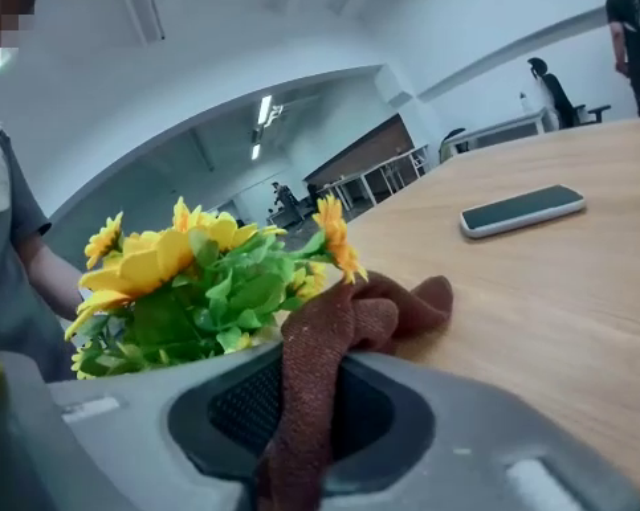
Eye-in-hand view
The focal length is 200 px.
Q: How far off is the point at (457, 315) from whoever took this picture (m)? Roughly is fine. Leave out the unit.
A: 0.15
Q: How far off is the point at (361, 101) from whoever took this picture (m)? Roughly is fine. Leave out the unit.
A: 3.13
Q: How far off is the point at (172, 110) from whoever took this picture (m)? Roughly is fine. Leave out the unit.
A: 1.38
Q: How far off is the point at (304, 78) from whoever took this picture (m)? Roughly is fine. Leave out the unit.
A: 1.87
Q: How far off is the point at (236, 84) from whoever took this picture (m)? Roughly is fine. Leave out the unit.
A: 1.58
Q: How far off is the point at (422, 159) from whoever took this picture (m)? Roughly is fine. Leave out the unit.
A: 2.80
